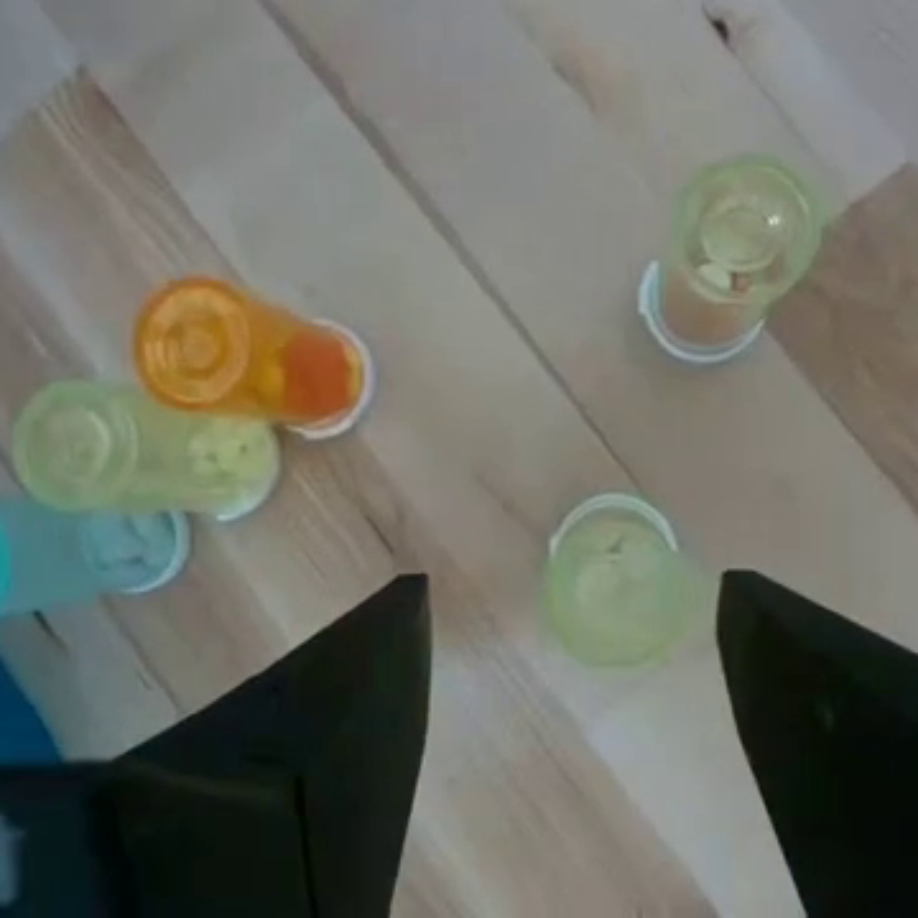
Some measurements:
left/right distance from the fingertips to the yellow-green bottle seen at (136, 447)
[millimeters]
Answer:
left 73 mm
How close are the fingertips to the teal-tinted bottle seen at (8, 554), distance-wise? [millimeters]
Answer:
about 103 mm
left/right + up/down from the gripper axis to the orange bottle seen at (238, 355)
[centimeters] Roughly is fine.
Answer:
left 5 cm, up 3 cm
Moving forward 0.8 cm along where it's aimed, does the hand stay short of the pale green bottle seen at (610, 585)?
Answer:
yes
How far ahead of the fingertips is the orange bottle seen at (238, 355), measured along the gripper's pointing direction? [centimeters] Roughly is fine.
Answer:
about 4 cm
